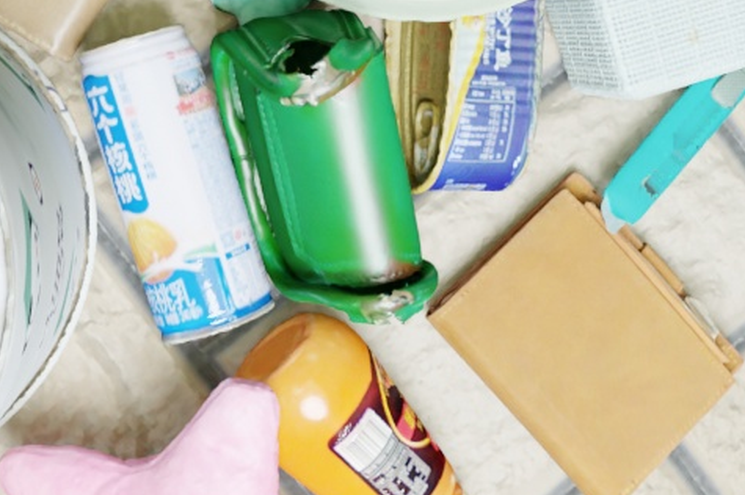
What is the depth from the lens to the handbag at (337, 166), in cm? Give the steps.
Edge pixels: (288, 13), (363, 323)
Real size across the line of sight ≈ 13.9 cm
Size in the image = √((363 - 288)² + (323 - 13)²) = 319 px
Focal length ≈ 1440 px
Depth = focal length × real size / size in the image = 1440 × 13.9 / 319 = 62.7 cm
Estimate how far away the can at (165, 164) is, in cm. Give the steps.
Edge pixels: (131, 37), (222, 332)
Real size across the line of sight ≈ 13.8 cm
Size in the image = √((222 - 131)² + (332 - 37)²) = 309 px
Depth = focal length × real size / size in the image = 1440 × 13.8 / 309 = 64.3 cm
